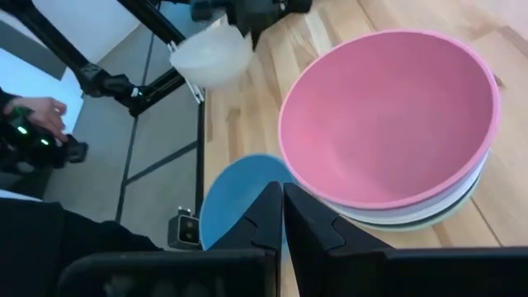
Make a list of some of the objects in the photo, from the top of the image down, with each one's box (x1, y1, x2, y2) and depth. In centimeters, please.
pink bowl: [279, 31, 499, 209]; 25.1 cm
blue bowl: [200, 154, 295, 250]; 38.9 cm

